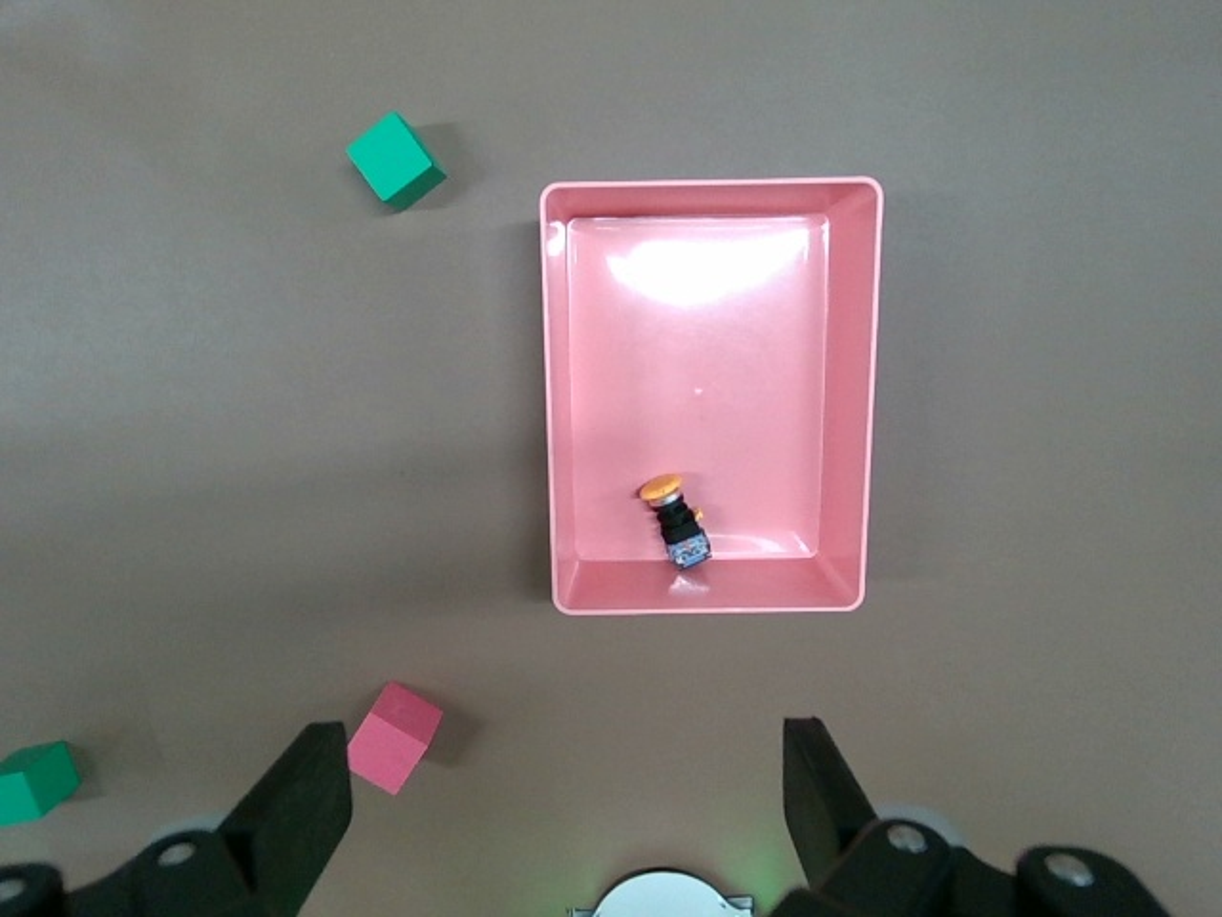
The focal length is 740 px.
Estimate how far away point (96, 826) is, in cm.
74.4
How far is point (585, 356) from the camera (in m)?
0.638
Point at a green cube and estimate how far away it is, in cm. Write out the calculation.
Location: (388, 153)
Endpoints: (371, 131), (421, 198)
Apparent size = sqrt((421 - 371)^2 + (198 - 131)^2) = 84 px
Real size ≈ 6.2 cm
Distance from the camera = focal length * real size / apparent size = 740 * 6.2 / 84 = 54.6 cm
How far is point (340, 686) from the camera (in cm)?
70.6
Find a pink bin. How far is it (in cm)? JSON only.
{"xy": [711, 306], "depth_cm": 62.5}
